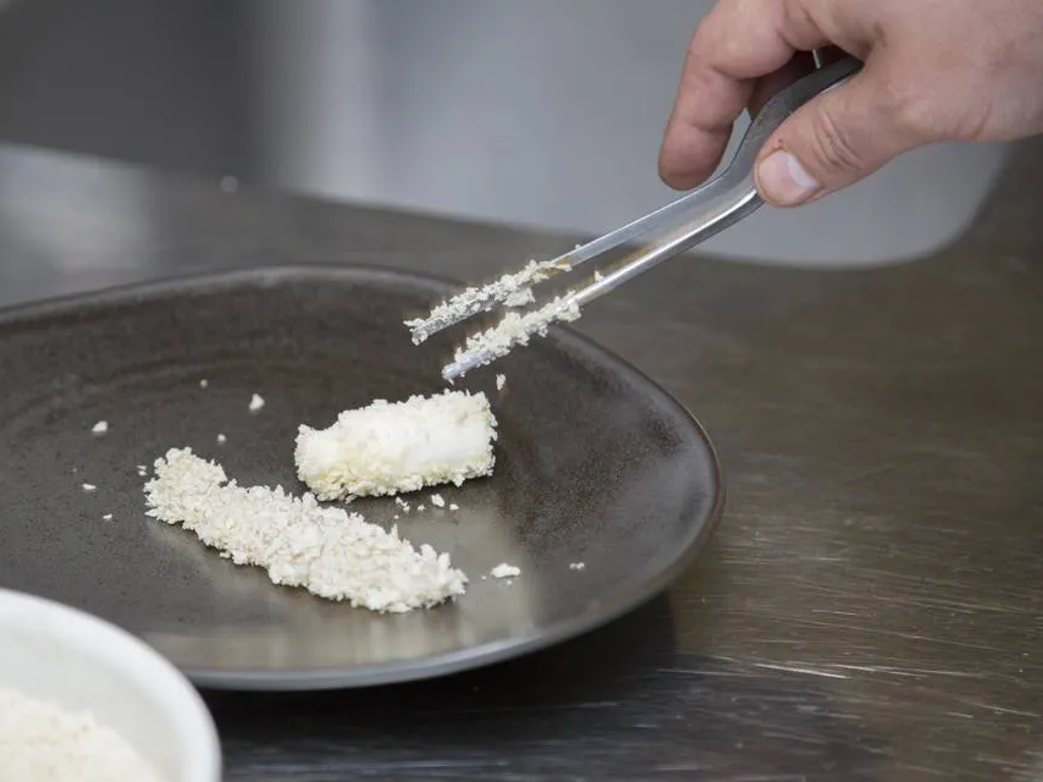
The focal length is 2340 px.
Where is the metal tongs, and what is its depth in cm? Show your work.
Position in the image: (654, 252)
Opposite edges: (442, 372), (859, 67)
Apparent span = sqrt((859 - 442)**2 + (372 - 67)**2) = 517 px
Real span ~ 14.5 cm
Distance = focal length * real span / apparent span = 2340 * 14.5 / 517 = 65.6 cm
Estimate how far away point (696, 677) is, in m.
0.612
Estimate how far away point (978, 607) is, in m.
0.652
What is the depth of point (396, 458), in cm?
65.9
